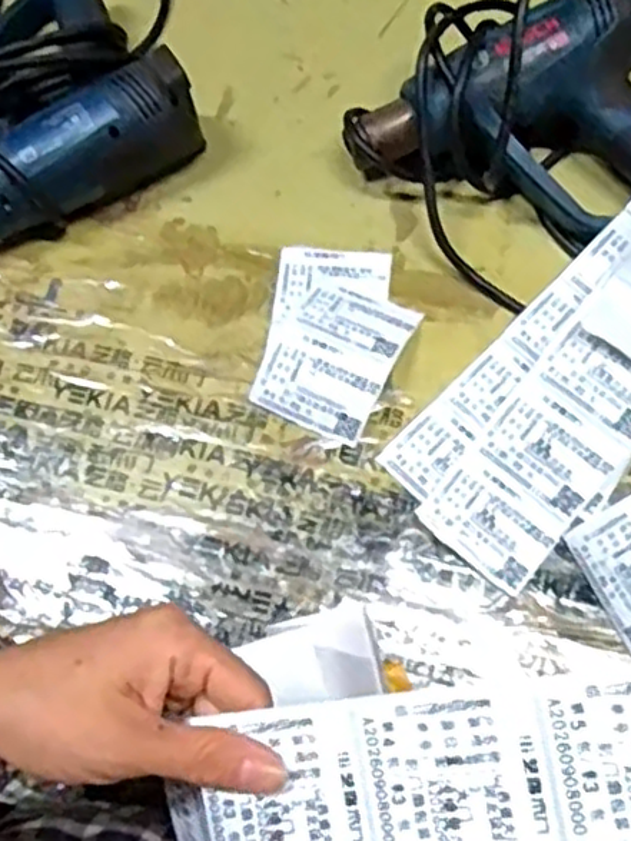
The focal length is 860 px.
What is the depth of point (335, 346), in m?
0.58
